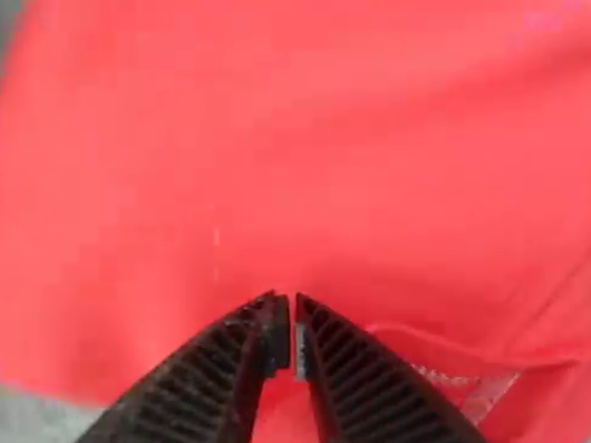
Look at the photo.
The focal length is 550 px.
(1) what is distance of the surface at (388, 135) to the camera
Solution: 15.2 cm
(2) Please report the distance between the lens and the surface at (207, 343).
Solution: 11.3 cm
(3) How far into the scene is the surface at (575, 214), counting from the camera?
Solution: 15.5 cm
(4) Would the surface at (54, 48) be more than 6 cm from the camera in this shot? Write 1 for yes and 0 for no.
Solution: 1
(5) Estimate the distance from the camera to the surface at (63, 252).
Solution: 16.1 cm
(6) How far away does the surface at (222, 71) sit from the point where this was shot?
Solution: 15.0 cm
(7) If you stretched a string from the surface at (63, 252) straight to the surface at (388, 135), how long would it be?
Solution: 9.8 cm
